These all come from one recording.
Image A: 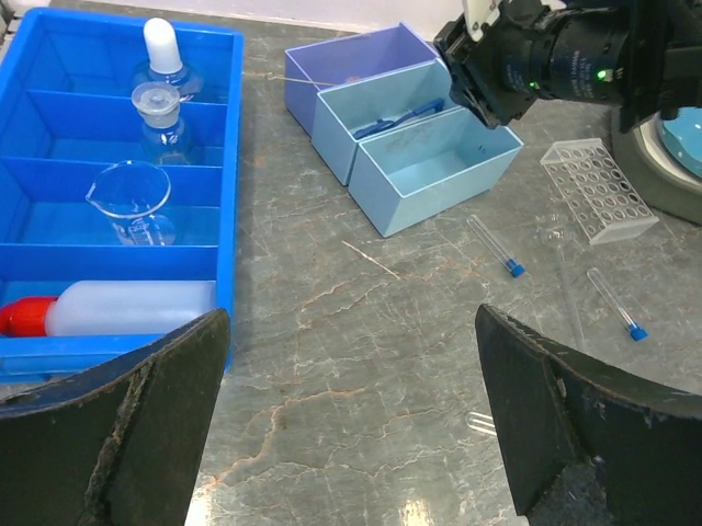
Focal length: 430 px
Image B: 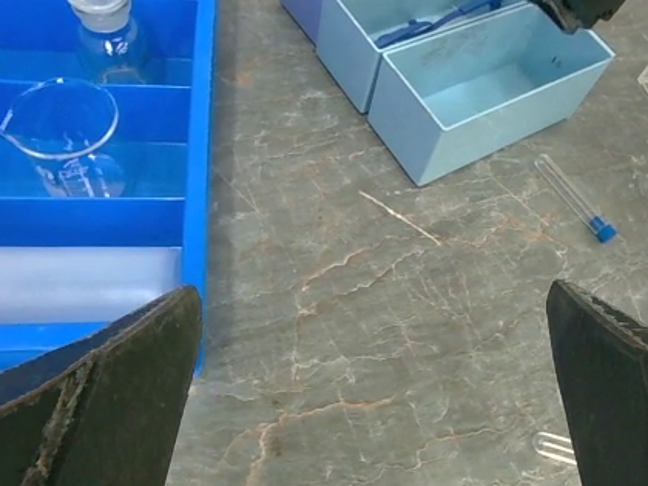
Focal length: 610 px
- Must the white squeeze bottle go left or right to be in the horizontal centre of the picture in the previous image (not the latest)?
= right
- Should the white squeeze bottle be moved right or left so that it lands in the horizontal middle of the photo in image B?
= right
